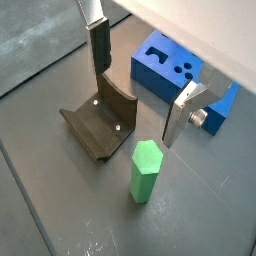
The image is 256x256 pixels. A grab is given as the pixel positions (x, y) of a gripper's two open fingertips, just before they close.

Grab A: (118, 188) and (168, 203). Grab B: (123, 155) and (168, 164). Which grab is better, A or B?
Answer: B

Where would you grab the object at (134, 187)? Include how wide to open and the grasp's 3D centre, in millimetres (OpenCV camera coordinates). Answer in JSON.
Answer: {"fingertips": [[125, 161], [164, 177]], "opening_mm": 59, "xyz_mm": [28, 46, 227]}

